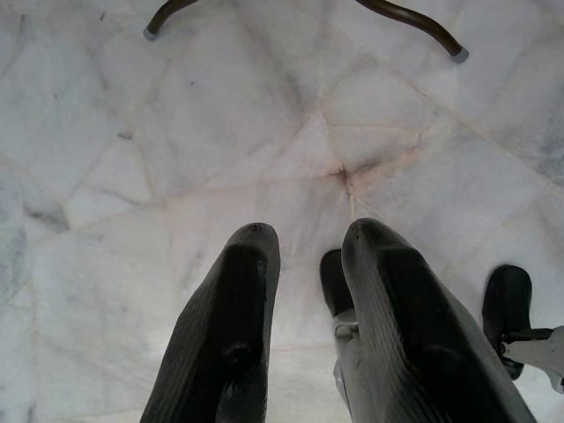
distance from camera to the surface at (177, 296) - 71.6 cm
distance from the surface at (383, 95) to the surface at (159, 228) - 52.6 cm
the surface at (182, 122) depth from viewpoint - 74.1 cm
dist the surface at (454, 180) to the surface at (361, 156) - 17.9 cm
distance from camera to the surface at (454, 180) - 66.5 cm
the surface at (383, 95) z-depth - 69.5 cm
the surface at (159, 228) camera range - 73.1 cm
